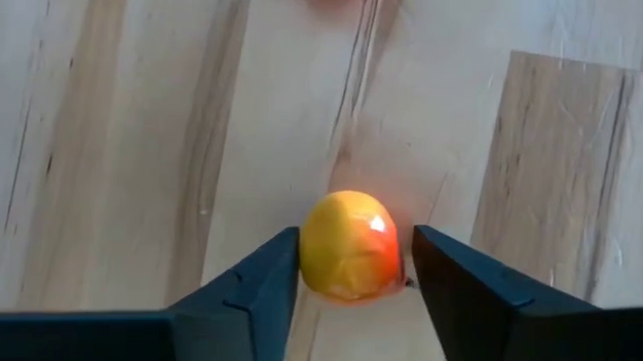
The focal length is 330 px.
Guess how far the spot at pixel (x=504, y=256) is from the lens. (in millimetres) about 105 mm
I'd like the distance from the camera to the spot at pixel (x=497, y=105). (in millimetres) about 104 mm
i need the depth for the spot at pixel (x=411, y=296)
(in millimetres) about 109 mm
Tell me how far it is between the spot at pixel (x=497, y=105) and the spot at pixel (x=261, y=103). (in millimetres) about 77 mm
Estimate depth: the spot at pixel (x=254, y=17). (in millimetres) about 111 mm
